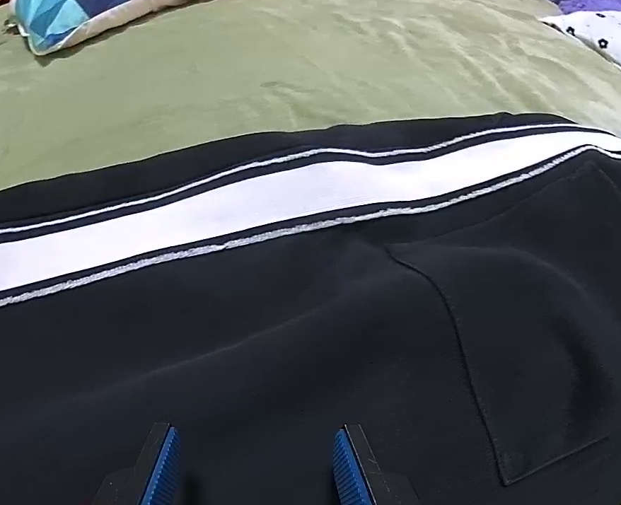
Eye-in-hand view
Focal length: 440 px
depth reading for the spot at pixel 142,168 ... 25.0 cm
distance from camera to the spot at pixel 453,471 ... 14.7 cm
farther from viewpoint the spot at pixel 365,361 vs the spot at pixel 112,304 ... the spot at pixel 112,304
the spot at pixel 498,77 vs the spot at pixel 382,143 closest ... the spot at pixel 382,143
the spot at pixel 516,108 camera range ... 41.8 cm
